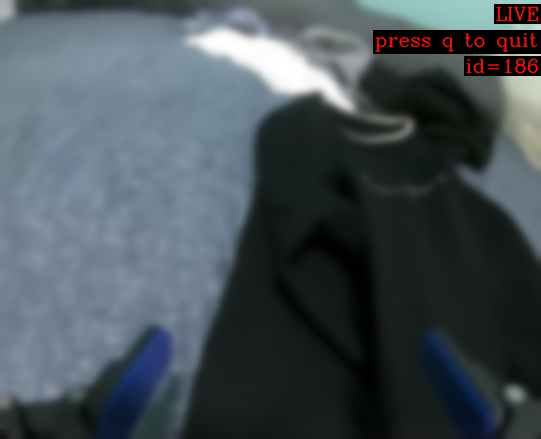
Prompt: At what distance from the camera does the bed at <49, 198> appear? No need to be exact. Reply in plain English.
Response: 19 cm from the camera.

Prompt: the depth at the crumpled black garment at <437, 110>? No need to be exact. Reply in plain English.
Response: 48 cm, roughly.

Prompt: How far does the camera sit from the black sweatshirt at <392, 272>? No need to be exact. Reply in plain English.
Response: The depth is 20 cm.

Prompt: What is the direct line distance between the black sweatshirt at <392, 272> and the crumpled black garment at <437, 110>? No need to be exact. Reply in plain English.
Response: roughly 43 cm

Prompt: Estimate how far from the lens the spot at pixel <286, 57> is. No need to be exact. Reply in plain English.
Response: About 56 cm.

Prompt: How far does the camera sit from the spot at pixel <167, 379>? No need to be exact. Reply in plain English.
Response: Close to 14 cm.

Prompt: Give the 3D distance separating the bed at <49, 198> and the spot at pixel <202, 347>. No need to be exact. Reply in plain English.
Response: It comes to 16 cm.

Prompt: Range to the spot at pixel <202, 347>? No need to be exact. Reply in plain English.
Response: 16 cm or so.

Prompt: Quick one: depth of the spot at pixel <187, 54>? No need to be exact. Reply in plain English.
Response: Looks like 48 cm.

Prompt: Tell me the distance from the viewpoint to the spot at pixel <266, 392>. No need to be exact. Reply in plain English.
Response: It's roughly 15 cm from the lens.

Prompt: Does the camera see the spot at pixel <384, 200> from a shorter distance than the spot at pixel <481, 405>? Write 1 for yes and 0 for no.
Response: 0

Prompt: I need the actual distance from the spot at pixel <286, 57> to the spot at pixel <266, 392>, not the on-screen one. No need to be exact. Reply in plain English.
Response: Estimated: 59 cm.

